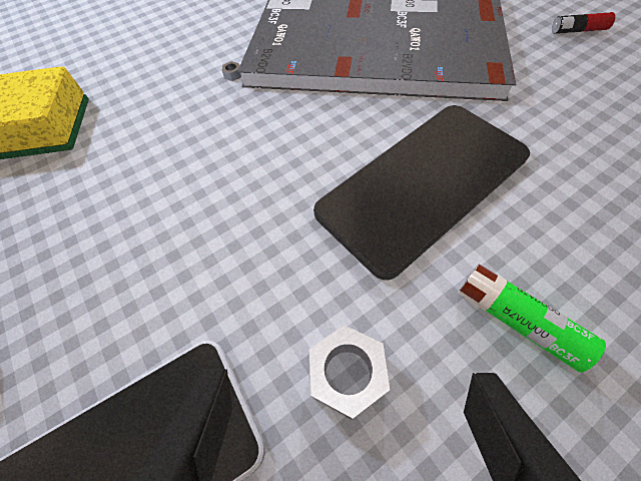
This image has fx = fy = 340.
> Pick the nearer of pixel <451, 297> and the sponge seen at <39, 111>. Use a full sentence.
Of pixel <451, 297> and the sponge seen at <39, 111>, the shallower in depth is pixel <451, 297>.
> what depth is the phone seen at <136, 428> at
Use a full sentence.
Looking through the camera, the phone seen at <136, 428> is about 17 cm away.
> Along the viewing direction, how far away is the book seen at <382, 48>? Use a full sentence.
The distance between the camera and the book seen at <382, 48> comes out to 31 cm.
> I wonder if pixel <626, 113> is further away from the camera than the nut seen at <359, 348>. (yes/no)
Yes
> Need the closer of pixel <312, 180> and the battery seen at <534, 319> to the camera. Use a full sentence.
Of the two, pixel <312, 180> and the battery seen at <534, 319>, the one nearest the camera is the battery seen at <534, 319>.
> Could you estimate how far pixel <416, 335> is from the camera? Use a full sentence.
As far as I can tell, pixel <416, 335> is 20 cm from the camera.
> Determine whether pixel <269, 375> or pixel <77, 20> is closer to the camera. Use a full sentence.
Of pixel <77, 20> and pixel <269, 375>, the one nearer the lens is pixel <269, 375>.
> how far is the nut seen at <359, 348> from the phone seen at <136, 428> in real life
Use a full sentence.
The actual distance between the phone seen at <136, 428> and the nut seen at <359, 348> is close to 12 cm.
